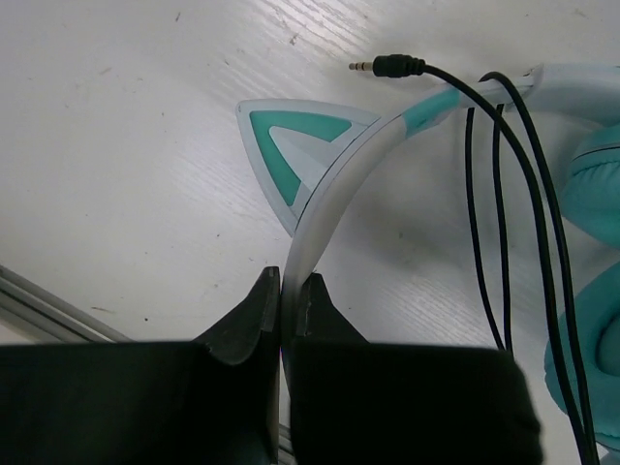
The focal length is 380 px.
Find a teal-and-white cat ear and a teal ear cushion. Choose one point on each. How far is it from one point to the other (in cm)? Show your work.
Teal-and-white cat ear: pixel (294, 138), depth ≈ 13.6 cm
Teal ear cushion: pixel (591, 194), depth ≈ 14.8 cm
Difference in the image plane ≈ 11.8 cm
Depth difference = 14.8 − 13.6 = 1.2 cm
Distance = √(difference in the image plane² + depth difference²) = √(11.8² + 1.2²) = 11.9 cm
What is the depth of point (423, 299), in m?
0.222
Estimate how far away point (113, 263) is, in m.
0.243
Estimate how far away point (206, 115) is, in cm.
19.7
